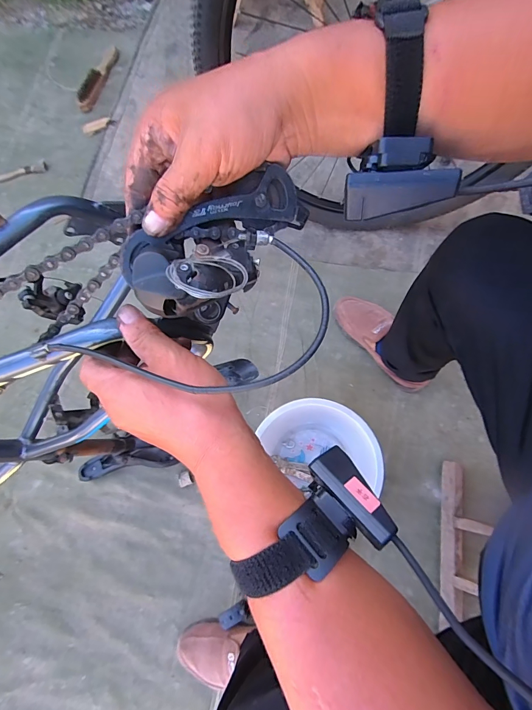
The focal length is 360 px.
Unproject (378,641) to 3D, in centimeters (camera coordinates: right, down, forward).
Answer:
(5.9, 15.0, 18.7)

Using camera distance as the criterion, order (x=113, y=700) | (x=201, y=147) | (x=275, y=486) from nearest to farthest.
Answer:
(x=201, y=147)
(x=275, y=486)
(x=113, y=700)

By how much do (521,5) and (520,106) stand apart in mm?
46

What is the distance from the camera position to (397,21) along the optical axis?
19.5 cm

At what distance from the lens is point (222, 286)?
231mm

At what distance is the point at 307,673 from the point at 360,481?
0.11 m

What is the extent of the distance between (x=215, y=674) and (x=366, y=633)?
61.5 centimetres

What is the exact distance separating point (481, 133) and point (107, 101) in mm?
1222

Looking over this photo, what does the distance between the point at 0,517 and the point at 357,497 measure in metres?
0.83

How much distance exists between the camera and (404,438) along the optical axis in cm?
74.6

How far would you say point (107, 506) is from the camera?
2.464ft

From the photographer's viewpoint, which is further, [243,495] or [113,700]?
[113,700]

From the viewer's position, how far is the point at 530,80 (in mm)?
194

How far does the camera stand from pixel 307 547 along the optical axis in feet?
0.68

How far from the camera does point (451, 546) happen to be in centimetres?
67.2

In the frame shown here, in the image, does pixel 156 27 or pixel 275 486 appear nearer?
pixel 275 486

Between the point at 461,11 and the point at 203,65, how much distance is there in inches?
20.65

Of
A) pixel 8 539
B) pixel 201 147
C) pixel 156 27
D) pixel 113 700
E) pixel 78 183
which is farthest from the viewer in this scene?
pixel 156 27

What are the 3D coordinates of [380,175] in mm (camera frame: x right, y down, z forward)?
(73, -114, 227)

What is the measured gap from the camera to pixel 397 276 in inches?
33.11

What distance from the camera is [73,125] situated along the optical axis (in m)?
1.03

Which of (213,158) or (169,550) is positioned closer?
(213,158)

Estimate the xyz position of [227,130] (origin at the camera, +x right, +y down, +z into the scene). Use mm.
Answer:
(-21, -124, 197)
